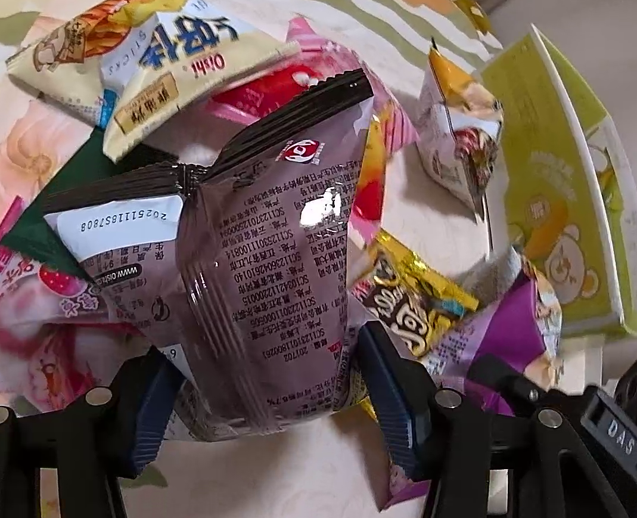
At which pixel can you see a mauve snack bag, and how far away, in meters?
(270,251), 0.087 meters

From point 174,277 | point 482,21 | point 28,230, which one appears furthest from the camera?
point 482,21

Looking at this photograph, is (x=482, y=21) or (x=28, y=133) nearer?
(x=28, y=133)

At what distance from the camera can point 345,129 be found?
9.1 centimetres

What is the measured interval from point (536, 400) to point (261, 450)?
0.460 feet

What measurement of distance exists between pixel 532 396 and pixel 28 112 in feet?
0.966

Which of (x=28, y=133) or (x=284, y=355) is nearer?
(x=284, y=355)

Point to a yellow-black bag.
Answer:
(413, 299)

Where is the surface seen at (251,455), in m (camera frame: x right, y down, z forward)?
(-0.032, 0.105, 0.173)

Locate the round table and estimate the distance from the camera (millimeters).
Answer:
(252, 502), 166 millimeters

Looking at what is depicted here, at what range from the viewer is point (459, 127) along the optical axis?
0.761 feet

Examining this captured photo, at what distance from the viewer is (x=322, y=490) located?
18.7 cm

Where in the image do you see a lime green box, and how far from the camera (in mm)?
(568,186), 246 mm

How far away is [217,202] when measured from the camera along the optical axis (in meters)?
0.089

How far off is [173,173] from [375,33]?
667 mm

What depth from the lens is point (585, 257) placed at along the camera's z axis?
0.745ft

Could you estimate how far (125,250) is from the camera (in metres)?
0.085

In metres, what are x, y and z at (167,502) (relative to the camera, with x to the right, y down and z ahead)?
(-0.071, 0.125, 0.144)

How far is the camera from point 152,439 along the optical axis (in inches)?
2.93

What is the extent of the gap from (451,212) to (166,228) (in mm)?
265

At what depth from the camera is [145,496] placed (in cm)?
13.9
